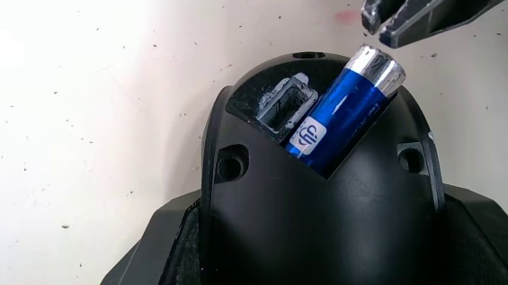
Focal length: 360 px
Looking at this photo, is the blue battery or the pale desk farther from where the picture was taken? Reply in plain English.

It's the pale desk.

How wide does the blue battery measure? Reply in plain English.

I'd say 0.5 inches.

